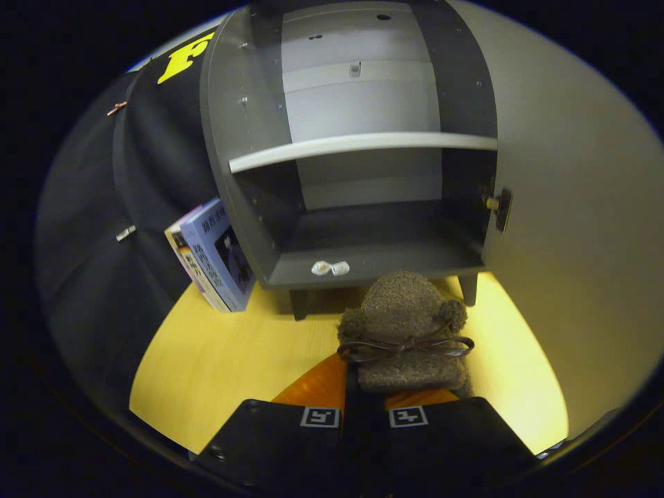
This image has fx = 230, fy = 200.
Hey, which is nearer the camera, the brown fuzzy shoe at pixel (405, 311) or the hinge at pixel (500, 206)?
the brown fuzzy shoe
